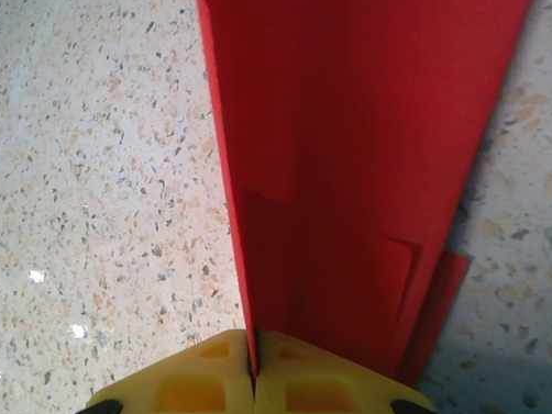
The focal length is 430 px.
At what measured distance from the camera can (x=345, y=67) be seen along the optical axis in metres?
0.098

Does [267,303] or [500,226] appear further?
[267,303]

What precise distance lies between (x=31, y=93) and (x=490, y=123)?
18.4cm

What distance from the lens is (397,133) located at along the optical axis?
0.299 feet

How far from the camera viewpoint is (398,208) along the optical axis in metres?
0.090

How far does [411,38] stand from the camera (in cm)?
9.1

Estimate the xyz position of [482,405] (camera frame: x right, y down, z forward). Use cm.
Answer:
(3.8, 3.7, 8.2)

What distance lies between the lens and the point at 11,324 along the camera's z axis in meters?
0.172

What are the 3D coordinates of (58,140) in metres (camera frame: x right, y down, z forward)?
(-0.088, -0.027, 0.167)

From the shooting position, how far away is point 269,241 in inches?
4.20

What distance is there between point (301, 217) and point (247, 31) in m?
0.055

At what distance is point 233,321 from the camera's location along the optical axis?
0.372ft

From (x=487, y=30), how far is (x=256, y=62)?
5.6cm

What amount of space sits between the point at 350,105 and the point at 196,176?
5.1 centimetres

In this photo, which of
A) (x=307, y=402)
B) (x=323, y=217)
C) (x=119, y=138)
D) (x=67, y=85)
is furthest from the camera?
(x=67, y=85)

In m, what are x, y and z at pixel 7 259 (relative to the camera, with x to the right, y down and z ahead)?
(-0.117, 0.023, 0.180)

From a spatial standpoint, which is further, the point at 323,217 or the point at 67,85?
the point at 67,85

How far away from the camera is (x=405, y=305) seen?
3.47 inches

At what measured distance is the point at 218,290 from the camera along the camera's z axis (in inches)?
4.60

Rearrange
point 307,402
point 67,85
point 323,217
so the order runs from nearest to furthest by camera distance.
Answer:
point 307,402 < point 323,217 < point 67,85

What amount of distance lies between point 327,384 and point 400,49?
2.69 inches

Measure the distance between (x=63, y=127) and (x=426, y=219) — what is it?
0.144 metres
